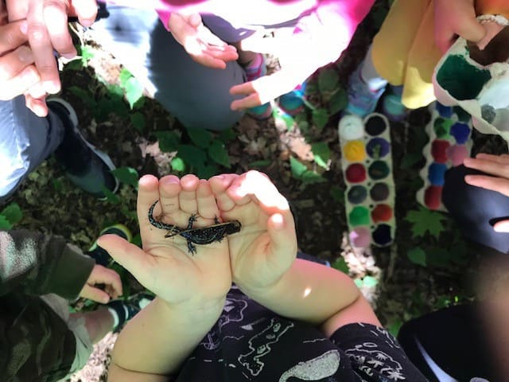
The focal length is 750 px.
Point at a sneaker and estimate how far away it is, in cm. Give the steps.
Pixel: (82, 155)
Edges: (51, 98), (105, 197)
Size in the image = √((105 − 51)² + (197 − 98)²) = 113 px
Real size ≈ 22.0 cm
Distance = focal length × real size ÷ size in the image = 750 × 22.0 ÷ 113 = 146.0 cm
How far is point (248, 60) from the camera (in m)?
1.397
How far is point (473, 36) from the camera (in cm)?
104.6
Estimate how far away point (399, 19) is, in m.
1.219
